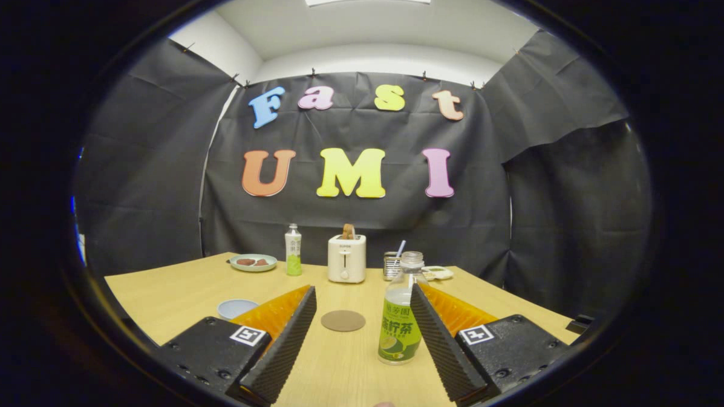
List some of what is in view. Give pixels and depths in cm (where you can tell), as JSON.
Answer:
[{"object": "clear uncapped bottle", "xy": [400, 319]}, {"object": "plate", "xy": [253, 262]}, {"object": "little dish", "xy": [438, 272], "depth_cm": 60.2}, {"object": "small metal holder", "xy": [391, 265], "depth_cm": 61.5}, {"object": "round brown coaster", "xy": [343, 320], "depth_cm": 31.8}, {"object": "white toaster", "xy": [346, 258], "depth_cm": 58.1}]

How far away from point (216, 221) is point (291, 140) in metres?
0.719

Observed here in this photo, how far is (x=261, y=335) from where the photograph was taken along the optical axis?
5.9 centimetres

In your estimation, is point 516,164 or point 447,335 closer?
point 447,335

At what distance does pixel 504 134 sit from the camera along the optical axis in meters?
0.755

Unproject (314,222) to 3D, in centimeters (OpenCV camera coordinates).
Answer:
(-22.9, 10.5, 91.2)

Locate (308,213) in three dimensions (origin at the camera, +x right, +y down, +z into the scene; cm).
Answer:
(-26.1, 5.6, 92.1)

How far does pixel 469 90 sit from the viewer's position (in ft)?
3.002

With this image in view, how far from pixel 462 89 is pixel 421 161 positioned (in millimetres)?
717

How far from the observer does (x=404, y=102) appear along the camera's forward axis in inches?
37.84

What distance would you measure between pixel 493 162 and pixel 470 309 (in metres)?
0.984

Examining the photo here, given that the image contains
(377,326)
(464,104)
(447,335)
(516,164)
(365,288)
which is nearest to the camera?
(447,335)

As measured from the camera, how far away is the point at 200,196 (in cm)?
92.0

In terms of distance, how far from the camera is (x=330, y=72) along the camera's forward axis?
1047 mm

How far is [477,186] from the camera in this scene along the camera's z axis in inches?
31.78

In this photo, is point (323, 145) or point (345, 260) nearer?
point (345, 260)

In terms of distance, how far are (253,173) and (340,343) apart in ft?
3.412

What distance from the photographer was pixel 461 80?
944mm
